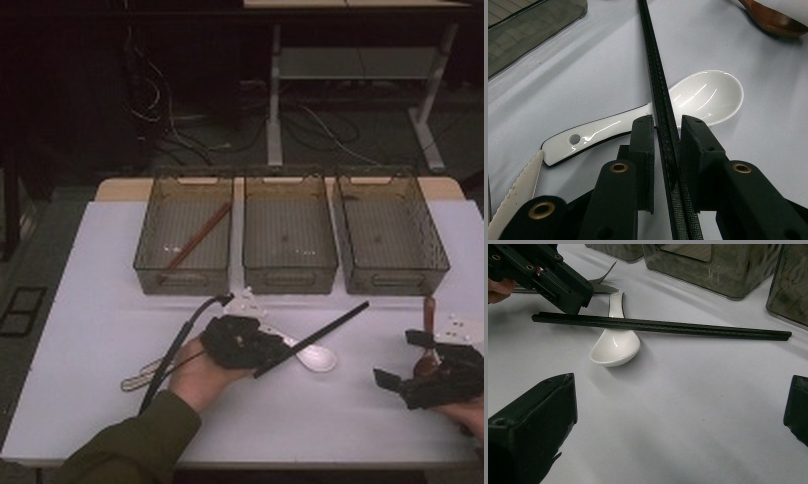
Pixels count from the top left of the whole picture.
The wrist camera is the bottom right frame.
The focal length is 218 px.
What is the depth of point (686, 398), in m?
0.16
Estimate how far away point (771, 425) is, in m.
0.13
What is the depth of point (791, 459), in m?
0.12
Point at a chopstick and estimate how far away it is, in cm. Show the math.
Pixel: (661, 327)
Edges: (532, 316), (789, 337)
Span in pixels = √((789 - 532)² + (337 - 316)²) = 258 px
True span ≈ 23.6 cm
Depth = focal length × true span / span in pixels = 218 × 23.6 / 258 = 19.9 cm
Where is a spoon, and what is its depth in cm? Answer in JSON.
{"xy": [614, 348], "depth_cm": 19.2}
